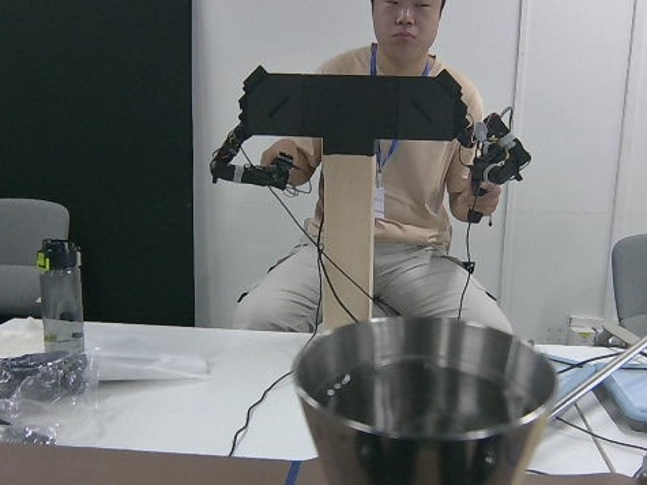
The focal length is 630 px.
[request] If you measured straight from point 402,237 to point 526,267 with a ruler, what would you get? (in meters) Tell me briefly.
[reply] approx 1.07 m
[request] If you measured straight from point 420,200 to point 591,448 with a ruler, what would you get? (in meters) Tell me briefly.
[reply] approx 0.90 m
[request] If you measured straight from point 61,364 to point 492,33 with a ruler, what would you get? (in meters) Tell me briefly.
[reply] approx 1.97 m
[request] How much distance separates the camera from point 402,237? (in meters) Answer in a sentence.
[reply] That's 1.66 m.
[request] Say whether point 339,155 sits closer to the lens than point 526,267 does. Write 1 for yes and 0 for no.
[reply] 1
